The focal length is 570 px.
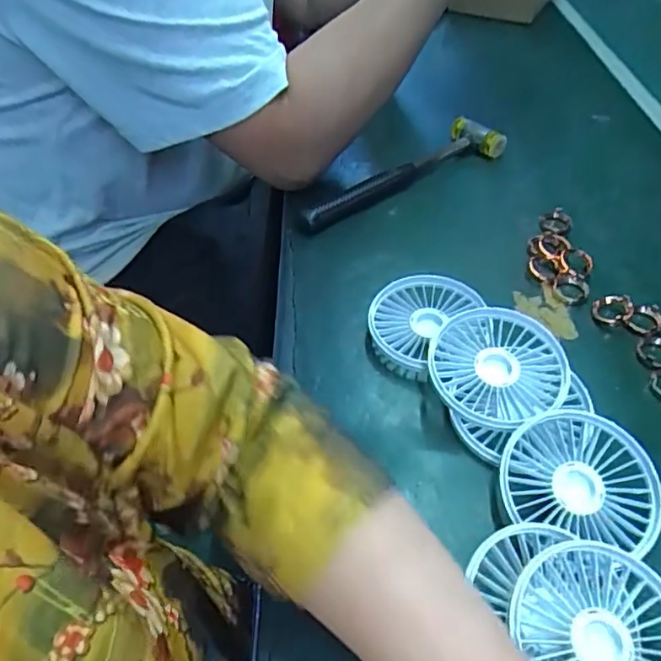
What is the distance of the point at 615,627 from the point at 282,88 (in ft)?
1.466

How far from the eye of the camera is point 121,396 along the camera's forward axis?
8.48 inches

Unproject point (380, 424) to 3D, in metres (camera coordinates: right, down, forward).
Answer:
(0.033, 0.062, 0.378)

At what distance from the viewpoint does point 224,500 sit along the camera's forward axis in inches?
10.14

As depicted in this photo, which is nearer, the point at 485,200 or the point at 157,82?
the point at 157,82

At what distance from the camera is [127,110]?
47.6 centimetres

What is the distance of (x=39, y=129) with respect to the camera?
0.533 meters

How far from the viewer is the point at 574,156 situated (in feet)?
2.014

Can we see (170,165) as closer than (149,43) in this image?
No

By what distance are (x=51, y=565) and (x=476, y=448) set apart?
25.3cm

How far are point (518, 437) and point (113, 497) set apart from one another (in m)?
0.228

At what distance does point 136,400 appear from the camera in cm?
22.1

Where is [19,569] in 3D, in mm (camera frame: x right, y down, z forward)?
(-90, 69, 165)

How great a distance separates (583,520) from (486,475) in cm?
5.8

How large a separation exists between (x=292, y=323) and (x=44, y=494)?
0.263 metres

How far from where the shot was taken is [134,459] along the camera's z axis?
0.743 ft

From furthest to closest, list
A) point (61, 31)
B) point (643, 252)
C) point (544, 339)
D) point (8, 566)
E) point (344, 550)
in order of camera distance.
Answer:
point (643, 252), point (61, 31), point (544, 339), point (344, 550), point (8, 566)

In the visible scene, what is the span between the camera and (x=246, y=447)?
0.254m

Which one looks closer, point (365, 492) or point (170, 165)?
point (365, 492)

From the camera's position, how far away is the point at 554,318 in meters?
0.444

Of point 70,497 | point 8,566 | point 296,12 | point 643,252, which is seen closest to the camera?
point 8,566

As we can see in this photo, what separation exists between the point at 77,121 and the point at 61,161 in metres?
0.067

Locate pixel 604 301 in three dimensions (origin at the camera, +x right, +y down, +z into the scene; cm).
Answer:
(21.4, -2.3, 44.4)
